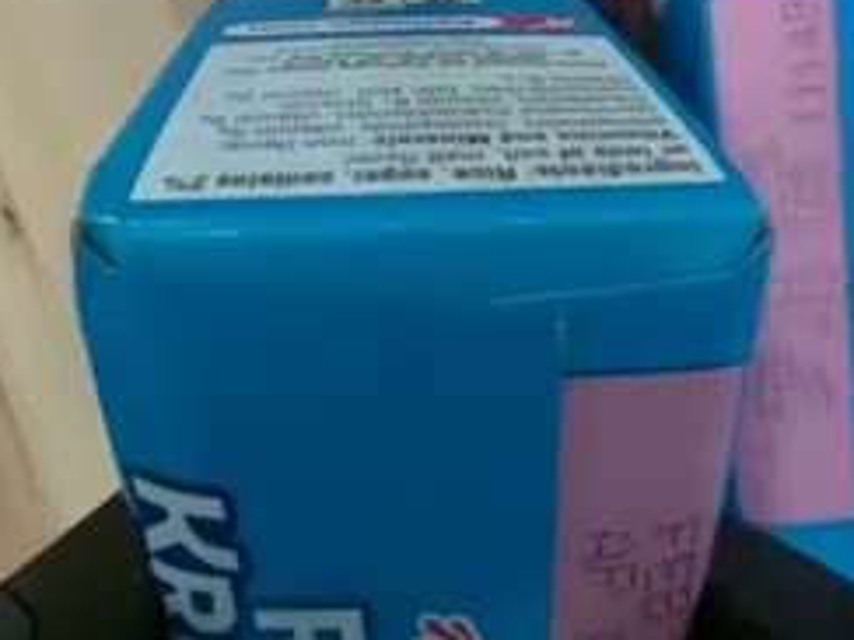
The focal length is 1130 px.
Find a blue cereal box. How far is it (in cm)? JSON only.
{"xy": [425, 243], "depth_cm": 6.2}
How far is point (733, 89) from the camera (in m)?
0.106
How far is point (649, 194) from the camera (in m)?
0.064
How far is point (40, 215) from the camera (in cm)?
38.3
